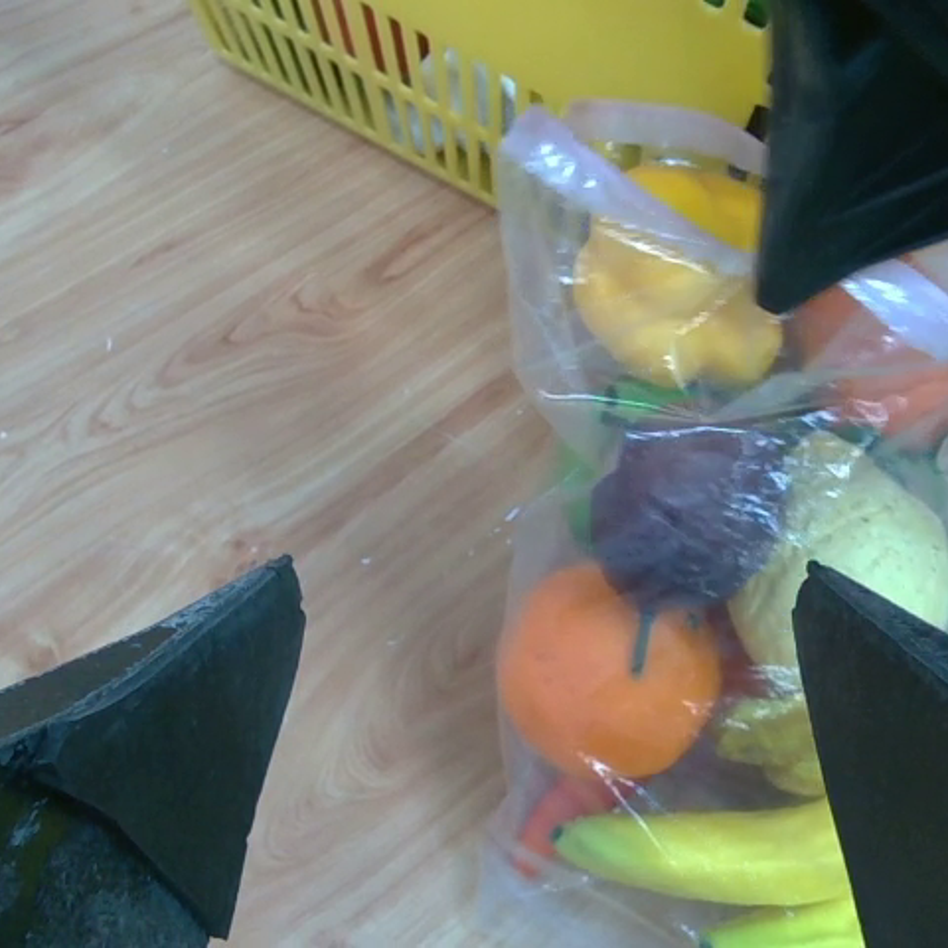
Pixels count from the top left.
Would the pepper at x=678, y=320 be cut away before the middle if you cropped the photo bit by bit from its left side?
(A) no (B) yes
A

Would taping a card over the left half of the image leave the pepper at x=678, y=320 mostly uncovered?
(A) no (B) yes
B

